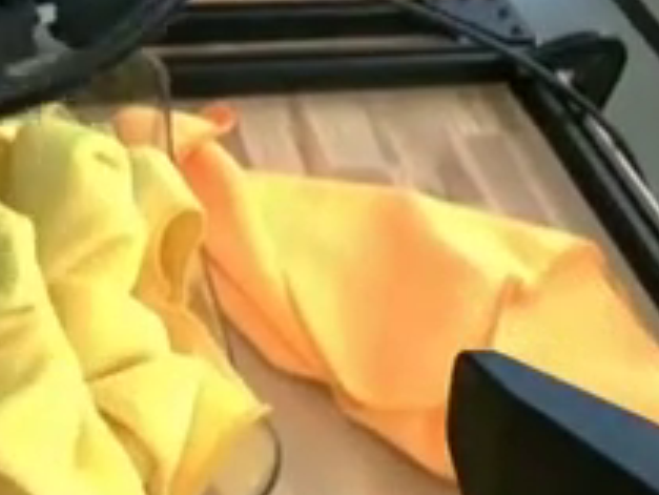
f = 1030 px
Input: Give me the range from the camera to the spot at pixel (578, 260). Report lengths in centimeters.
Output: approx. 56.2 cm
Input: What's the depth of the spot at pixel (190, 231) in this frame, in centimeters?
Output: approx. 40.1 cm
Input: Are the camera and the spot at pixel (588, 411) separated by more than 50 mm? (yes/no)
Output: yes
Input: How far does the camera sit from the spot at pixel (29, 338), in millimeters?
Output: approx. 301 mm
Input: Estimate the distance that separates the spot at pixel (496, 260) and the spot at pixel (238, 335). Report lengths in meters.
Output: approx. 0.123 m
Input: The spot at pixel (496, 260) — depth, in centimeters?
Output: approx. 48.8 cm
